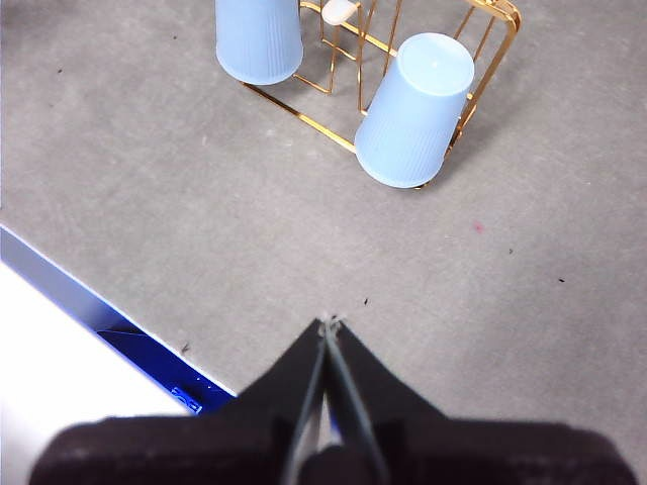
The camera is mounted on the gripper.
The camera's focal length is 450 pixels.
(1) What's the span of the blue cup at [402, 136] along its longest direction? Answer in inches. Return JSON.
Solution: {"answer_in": 5.0}
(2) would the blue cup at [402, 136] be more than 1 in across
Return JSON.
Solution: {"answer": true}
